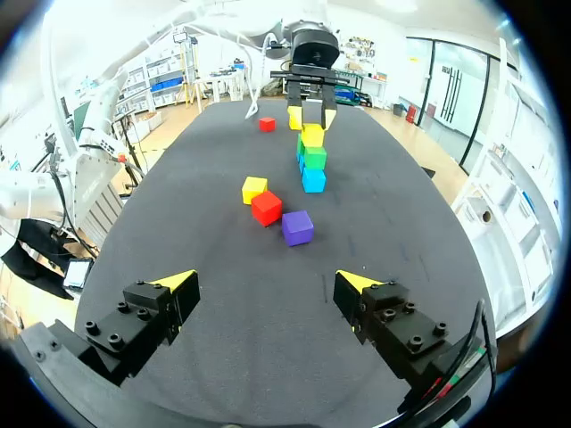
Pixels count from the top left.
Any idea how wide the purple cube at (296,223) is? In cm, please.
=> About 3.6cm
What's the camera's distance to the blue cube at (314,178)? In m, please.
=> About 0.286m
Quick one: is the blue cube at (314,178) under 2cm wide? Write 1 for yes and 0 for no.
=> 0
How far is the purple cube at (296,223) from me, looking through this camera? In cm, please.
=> About 22.0cm
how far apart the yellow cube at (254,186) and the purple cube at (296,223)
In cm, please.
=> About 8.5cm
